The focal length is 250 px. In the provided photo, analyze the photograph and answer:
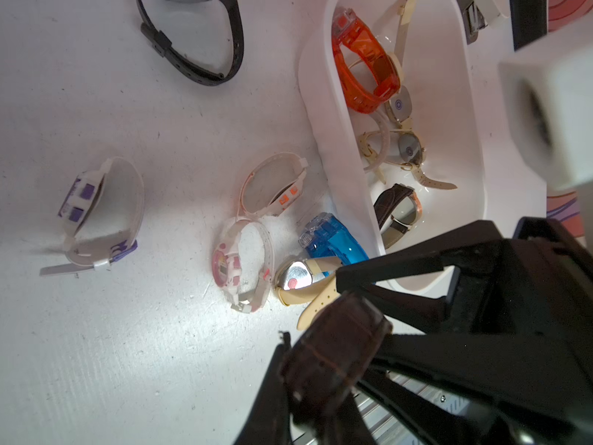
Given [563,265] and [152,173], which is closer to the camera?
[563,265]

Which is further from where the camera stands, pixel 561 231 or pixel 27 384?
pixel 27 384

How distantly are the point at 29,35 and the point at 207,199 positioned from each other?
0.129 metres

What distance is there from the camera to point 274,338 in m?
0.236

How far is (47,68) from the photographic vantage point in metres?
0.149

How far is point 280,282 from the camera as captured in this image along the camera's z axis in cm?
22.4

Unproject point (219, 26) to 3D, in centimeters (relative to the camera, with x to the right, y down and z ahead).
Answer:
(-5.8, -14.0, 18.8)

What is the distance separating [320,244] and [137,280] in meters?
0.139

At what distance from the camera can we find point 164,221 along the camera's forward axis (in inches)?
7.24

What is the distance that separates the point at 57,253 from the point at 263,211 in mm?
132

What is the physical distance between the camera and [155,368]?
0.626 ft

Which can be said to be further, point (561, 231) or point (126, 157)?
point (126, 157)

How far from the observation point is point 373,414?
30.5 centimetres

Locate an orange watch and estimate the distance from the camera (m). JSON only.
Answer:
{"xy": [365, 65], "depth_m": 0.240}

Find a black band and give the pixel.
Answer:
(195, 46)

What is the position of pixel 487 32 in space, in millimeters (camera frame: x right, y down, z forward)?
(280, -260, 352)

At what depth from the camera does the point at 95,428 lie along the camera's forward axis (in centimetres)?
17.7

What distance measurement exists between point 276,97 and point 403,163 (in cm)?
15.5

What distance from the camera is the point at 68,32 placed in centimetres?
15.1

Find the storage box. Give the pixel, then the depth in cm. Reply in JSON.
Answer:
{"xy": [330, 154], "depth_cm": 21.7}

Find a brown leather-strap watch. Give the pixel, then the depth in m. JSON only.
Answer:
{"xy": [333, 346], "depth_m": 0.073}
